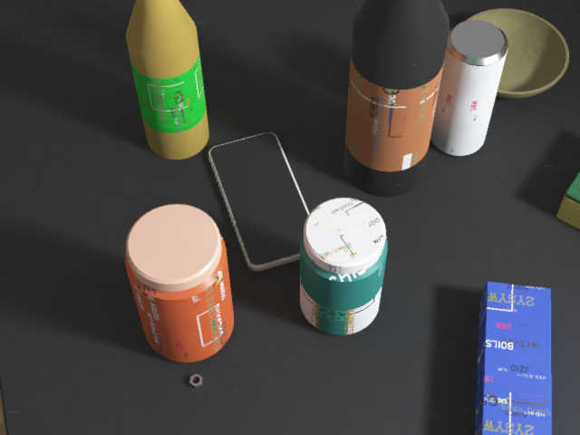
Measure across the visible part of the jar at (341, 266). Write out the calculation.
Physical span ≈ 6.6 cm
Edge pixels: (300, 266), (384, 266)
Span in pixels = 384 − 300 = 84 px
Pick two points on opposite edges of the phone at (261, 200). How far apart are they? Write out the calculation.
Physical span ≈ 6.9 cm
Edge pixels: (228, 213), (298, 187)
Span in pixels = √((298 − 228)² + (213 − 187)²) = 75 px
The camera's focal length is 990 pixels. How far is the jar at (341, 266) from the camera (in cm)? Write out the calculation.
Depth = focal length × physical span / span in pixels = 990 × 6.6 / 84 = 77.8 cm
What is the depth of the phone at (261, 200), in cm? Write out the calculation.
Depth = focal length × physical span / span in pixels = 990 × 6.9 / 75 = 91.1 cm
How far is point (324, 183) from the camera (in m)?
0.918
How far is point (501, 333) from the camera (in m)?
0.788
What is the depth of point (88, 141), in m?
0.948
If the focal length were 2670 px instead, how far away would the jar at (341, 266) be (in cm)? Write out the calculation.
Depth = focal length × physical span / span in pixels = 2670 × 6.6 / 84 = 209.8 cm
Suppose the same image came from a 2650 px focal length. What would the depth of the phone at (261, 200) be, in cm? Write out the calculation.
Depth = focal length × physical span / span in pixels = 2650 × 6.9 / 75 = 243.8 cm
